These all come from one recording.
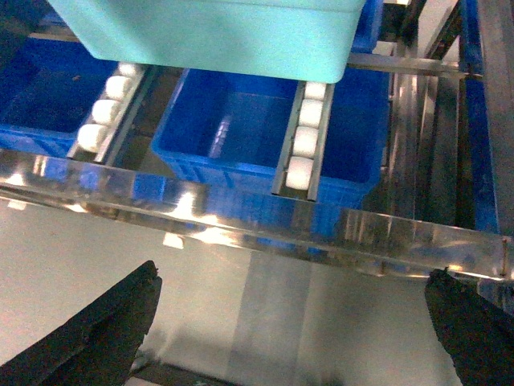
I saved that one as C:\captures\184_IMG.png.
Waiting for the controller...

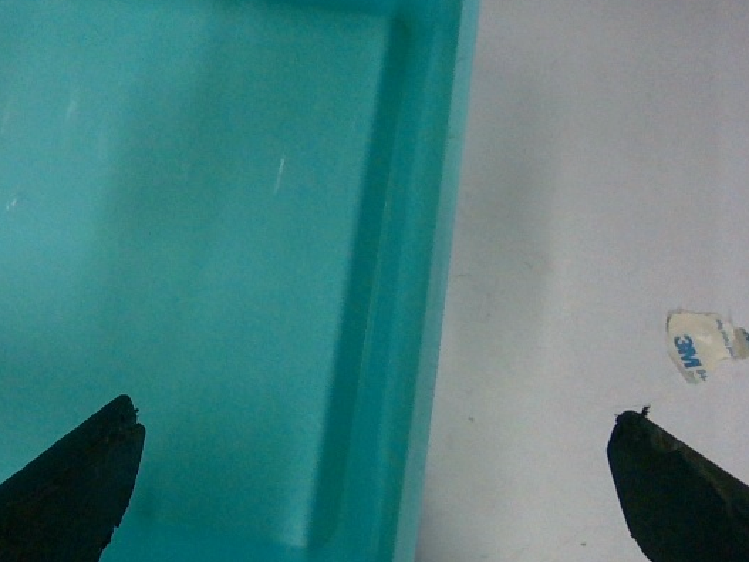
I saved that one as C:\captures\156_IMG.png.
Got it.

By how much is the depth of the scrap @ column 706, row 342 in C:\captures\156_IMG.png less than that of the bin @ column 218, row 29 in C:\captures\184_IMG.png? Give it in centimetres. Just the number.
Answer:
7.9
